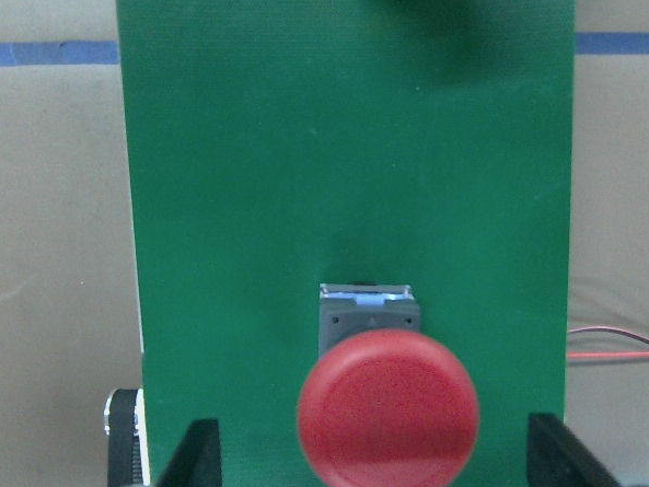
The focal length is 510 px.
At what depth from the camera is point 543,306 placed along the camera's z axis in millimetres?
173

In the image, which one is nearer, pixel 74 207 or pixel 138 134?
pixel 138 134

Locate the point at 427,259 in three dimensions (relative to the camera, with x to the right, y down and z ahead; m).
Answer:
(0.035, 0.006, 0.173)

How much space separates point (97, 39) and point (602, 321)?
0.276 m

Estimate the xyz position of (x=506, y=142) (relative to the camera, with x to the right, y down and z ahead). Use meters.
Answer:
(0.060, -0.033, 0.168)

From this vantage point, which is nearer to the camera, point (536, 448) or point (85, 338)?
point (536, 448)

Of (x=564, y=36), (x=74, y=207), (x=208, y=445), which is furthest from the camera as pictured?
(x=74, y=207)

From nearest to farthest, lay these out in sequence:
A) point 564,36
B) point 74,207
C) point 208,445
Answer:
point 208,445
point 564,36
point 74,207

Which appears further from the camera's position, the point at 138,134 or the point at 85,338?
the point at 85,338

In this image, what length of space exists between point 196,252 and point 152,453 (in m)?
0.074

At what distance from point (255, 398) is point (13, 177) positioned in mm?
160

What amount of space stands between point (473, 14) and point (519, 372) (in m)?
0.121

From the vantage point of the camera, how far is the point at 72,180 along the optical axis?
24.0 centimetres

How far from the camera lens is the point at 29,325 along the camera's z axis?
9.75 inches

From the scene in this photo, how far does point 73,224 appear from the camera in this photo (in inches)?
9.55

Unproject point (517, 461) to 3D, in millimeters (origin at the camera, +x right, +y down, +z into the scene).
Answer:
(69, 78, 181)

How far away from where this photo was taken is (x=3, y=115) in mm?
236

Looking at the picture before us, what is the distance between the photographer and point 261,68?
0.165 metres

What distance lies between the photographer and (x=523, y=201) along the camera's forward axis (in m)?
0.170

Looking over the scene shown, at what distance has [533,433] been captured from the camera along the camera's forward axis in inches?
5.48

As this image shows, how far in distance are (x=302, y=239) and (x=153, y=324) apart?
5.8 cm

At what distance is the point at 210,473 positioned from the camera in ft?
0.445

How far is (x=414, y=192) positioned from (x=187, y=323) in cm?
8.9
